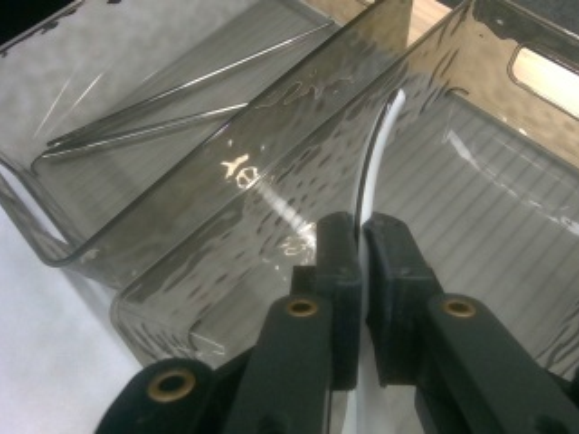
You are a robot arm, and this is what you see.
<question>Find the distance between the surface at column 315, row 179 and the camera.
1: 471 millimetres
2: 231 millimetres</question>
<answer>2</answer>
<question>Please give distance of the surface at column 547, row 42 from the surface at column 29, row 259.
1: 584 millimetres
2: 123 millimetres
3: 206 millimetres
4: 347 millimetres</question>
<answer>4</answer>
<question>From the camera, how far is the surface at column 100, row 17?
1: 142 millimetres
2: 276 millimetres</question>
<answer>2</answer>
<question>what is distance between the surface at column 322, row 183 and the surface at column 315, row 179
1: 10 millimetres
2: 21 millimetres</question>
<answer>1</answer>
